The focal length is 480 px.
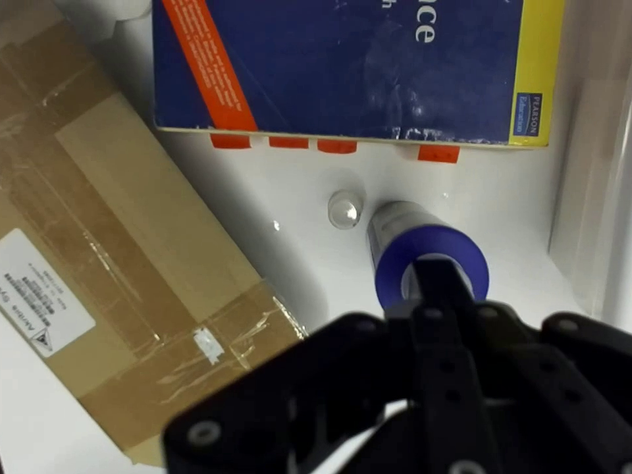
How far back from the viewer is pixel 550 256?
0.341 meters

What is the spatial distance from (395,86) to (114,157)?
0.546 feet

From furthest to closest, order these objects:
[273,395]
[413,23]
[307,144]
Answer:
[307,144]
[413,23]
[273,395]

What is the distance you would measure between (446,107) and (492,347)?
205 mm

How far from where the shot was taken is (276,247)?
343 mm

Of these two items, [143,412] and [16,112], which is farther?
[143,412]

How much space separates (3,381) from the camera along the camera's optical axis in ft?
1.246

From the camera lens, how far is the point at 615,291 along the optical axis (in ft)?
0.758

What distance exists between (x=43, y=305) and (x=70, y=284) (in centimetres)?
2.5

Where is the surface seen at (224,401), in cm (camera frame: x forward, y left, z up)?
(9.4, 1.8, -3.2)

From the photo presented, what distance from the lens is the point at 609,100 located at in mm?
264

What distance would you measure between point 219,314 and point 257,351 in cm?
3.4

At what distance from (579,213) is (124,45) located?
0.303m

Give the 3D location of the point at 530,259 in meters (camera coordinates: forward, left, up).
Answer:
(0.345, -0.157, -0.016)

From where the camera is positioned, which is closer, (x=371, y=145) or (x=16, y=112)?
(x=16, y=112)

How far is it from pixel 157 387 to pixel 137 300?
6.0 cm

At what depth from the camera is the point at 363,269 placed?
0.345m

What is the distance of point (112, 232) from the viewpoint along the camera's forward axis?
29.1 cm

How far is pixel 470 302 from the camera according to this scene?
0.133m

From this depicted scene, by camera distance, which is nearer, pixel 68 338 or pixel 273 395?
pixel 273 395

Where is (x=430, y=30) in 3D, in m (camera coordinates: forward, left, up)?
(0.273, -0.065, 0.118)

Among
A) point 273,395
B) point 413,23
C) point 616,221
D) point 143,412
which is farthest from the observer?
point 143,412

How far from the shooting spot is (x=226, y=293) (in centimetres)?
29.7
